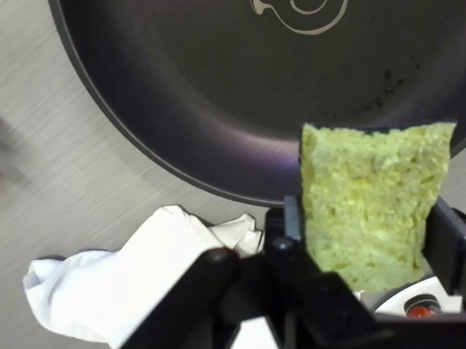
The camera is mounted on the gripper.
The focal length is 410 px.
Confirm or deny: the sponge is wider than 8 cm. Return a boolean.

False

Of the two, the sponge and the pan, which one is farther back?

The pan.

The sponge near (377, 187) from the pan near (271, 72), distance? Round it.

About 20 cm.

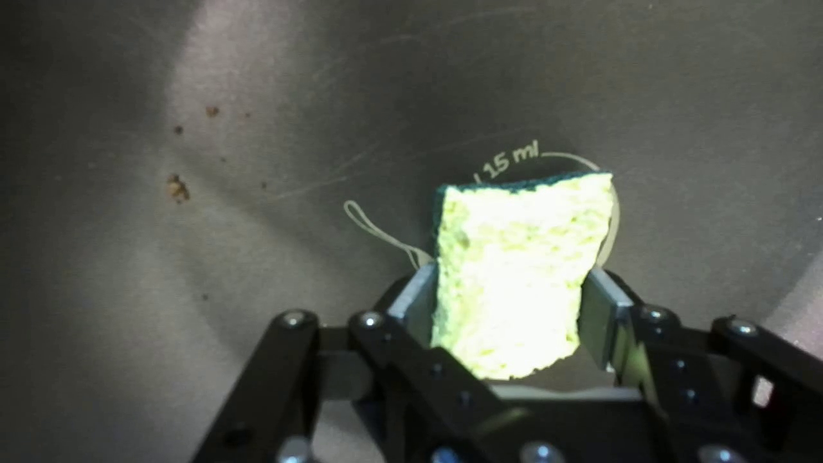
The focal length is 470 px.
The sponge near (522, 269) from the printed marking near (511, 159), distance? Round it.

About 3 cm.

